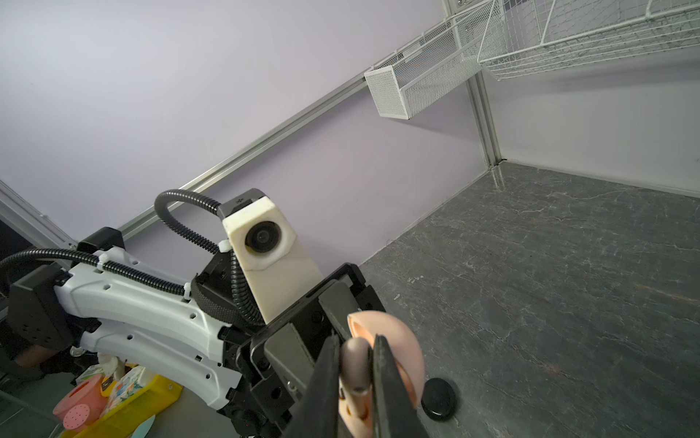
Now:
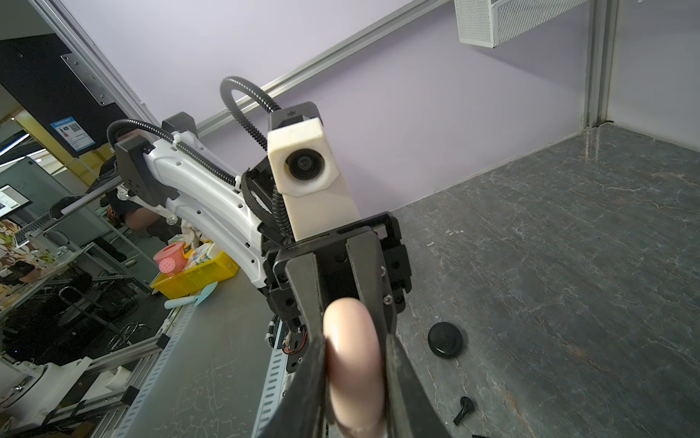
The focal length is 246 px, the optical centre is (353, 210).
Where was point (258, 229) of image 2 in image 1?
[219, 336]
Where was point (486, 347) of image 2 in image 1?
[477, 392]
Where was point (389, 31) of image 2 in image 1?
[319, 114]
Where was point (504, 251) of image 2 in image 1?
[463, 287]
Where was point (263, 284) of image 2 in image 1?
[224, 401]
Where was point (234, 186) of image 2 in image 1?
[183, 295]
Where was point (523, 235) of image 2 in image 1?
[474, 267]
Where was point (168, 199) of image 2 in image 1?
[85, 333]
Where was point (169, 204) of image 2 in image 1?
[86, 339]
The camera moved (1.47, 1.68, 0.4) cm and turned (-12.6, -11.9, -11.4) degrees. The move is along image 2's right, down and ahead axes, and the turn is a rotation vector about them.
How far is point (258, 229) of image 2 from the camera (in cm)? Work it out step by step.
Match in image 1: (219, 336)
Lens distortion: small, but non-square pixels can throw off triangulation
Depth ≈ 31.1 cm
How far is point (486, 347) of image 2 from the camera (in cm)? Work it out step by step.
Match in image 1: (477, 392)
Lens distortion: small, but non-square pixels can throw off triangulation
Depth ≈ 34.5 cm
